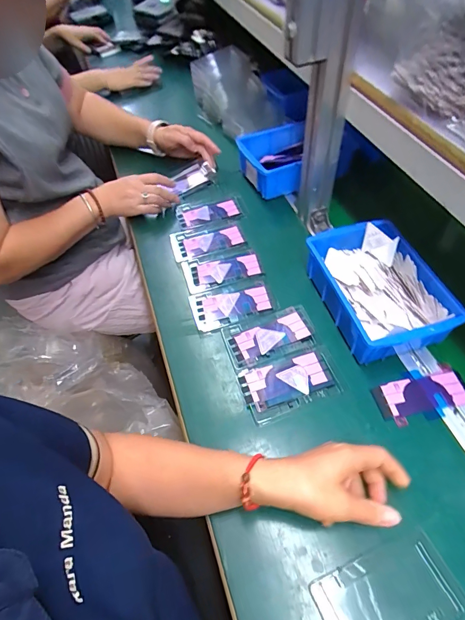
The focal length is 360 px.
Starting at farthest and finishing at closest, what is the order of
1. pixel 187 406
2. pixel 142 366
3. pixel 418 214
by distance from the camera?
1. pixel 142 366
2. pixel 418 214
3. pixel 187 406

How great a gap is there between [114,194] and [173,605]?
2.102 ft

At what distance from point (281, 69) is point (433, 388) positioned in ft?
2.916

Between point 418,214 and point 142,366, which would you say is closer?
point 418,214

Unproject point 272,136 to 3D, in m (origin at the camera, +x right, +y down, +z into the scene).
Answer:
(0.078, -0.346, 0.734)

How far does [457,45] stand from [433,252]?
55.1 cm

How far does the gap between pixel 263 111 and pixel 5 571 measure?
2.991 ft

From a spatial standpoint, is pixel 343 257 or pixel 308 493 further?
pixel 343 257

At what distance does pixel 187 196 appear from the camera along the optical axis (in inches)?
28.38

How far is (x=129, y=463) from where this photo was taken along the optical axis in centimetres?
37.0

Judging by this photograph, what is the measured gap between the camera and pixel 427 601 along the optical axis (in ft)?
1.047

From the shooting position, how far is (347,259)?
516 millimetres

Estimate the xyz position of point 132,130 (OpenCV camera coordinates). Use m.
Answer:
(-0.221, -0.392, 0.799)

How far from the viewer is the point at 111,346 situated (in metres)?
0.899

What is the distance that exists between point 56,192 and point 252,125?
44.4 cm

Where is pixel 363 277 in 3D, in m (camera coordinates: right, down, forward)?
(0.177, -0.042, 0.487)

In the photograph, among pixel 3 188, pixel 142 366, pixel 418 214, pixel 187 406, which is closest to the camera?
pixel 187 406

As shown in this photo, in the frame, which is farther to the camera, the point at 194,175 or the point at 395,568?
the point at 194,175

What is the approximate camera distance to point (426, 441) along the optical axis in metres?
0.406

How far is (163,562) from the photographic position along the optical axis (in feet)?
1.002

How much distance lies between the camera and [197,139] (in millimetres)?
729

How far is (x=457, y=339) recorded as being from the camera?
89.0cm

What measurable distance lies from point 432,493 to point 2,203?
0.739 m
